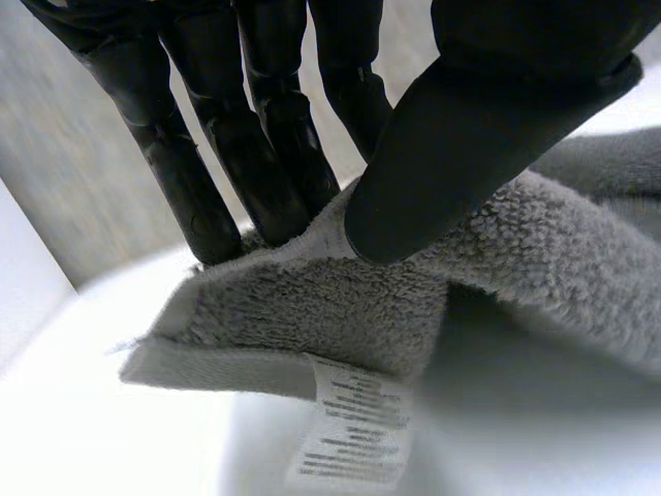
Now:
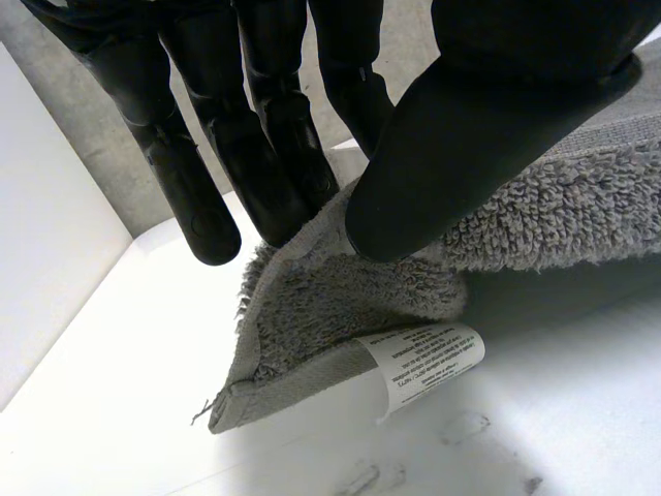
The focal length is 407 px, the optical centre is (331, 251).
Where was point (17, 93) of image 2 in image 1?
out of view
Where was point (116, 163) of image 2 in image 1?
[60, 213]
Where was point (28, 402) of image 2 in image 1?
out of view
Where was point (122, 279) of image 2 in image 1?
[48, 344]
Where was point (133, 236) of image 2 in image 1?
[75, 285]
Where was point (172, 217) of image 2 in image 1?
[118, 268]
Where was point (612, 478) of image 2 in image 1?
out of view
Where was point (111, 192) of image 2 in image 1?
[53, 241]
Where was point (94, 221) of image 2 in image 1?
[29, 275]
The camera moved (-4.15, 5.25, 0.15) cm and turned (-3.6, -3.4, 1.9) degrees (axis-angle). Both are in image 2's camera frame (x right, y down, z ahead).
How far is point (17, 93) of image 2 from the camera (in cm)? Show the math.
Same point in image 1: out of view, so can't triangulate
Estimated depth: about 52.0 cm
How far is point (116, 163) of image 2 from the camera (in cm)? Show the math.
Same point in image 1: (60, 213)
Lens distortion: small
With the camera's turn undone = (60, 213) rotated by (3.6, 3.4, -1.9) degrees = (90, 197)
Parallax in y = 197 - 163 = 34 px
Pixels from centre = 197 - 251 = -54 px
Depth = (focal length * move down - pixels from centre * move ahead) / parallax = (407 * 5.25 - (-54) * 0.15) / 34 = (2136.75 - (-8.1)) / 34 = 2144.85 / 34 = 63.1 cm
